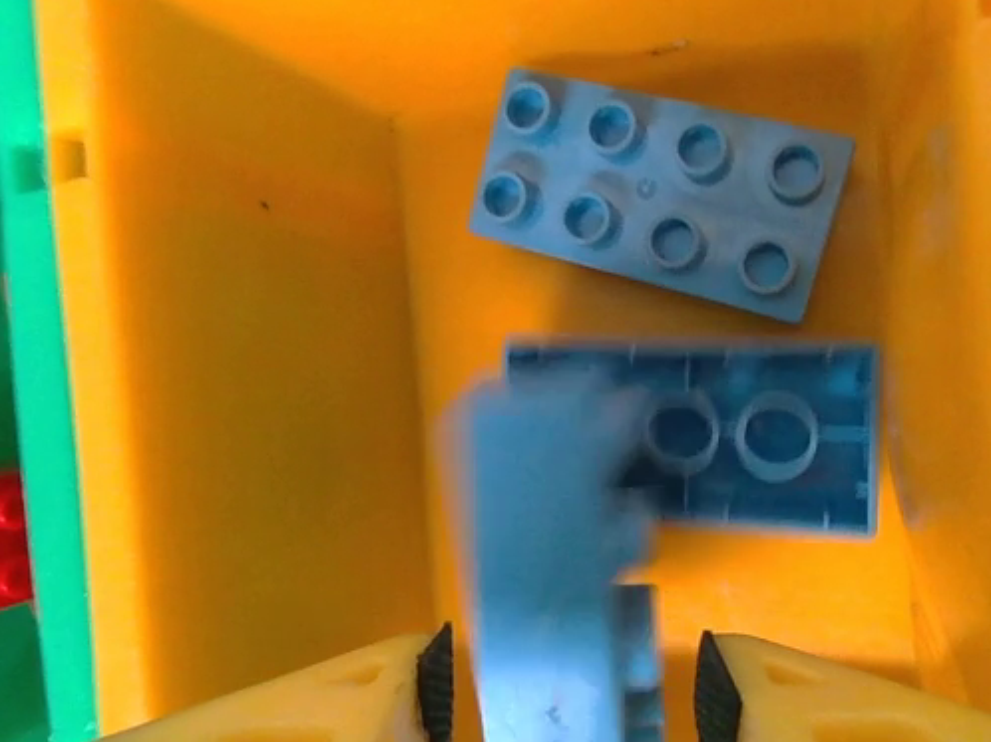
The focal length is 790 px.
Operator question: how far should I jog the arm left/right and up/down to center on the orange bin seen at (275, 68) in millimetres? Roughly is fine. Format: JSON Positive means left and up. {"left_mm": 49, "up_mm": 62}
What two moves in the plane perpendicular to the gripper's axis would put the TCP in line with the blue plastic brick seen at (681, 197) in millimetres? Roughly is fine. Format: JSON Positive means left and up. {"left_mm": -19, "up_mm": 42}
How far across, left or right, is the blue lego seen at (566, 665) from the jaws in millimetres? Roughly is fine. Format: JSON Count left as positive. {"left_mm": 1}
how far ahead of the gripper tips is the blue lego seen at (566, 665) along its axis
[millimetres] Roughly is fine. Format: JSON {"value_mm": 5}
